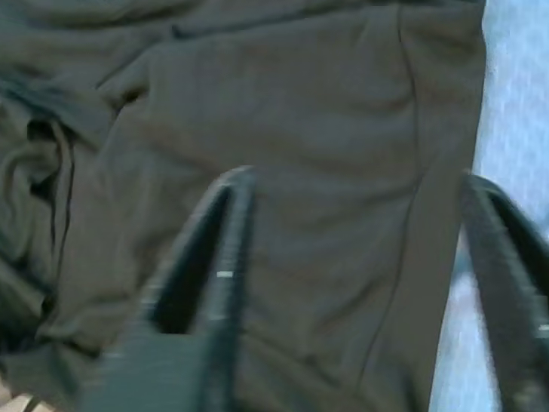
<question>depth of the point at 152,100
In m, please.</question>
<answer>About 0.28 m from the camera.</answer>
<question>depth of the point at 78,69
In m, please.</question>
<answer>About 0.31 m from the camera.</answer>
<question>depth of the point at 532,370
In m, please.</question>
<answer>About 0.08 m from the camera.</answer>
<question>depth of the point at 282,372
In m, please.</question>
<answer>About 0.30 m from the camera.</answer>
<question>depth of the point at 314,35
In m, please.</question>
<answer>About 0.23 m from the camera.</answer>
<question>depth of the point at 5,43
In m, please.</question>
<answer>About 0.33 m from the camera.</answer>
